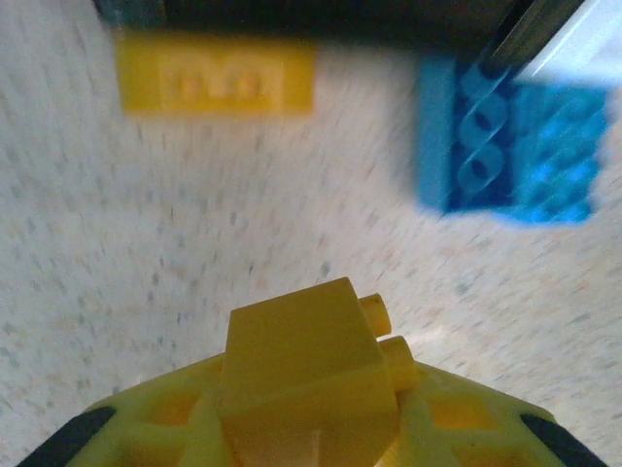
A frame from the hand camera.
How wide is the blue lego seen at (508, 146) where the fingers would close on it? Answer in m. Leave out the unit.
0.043
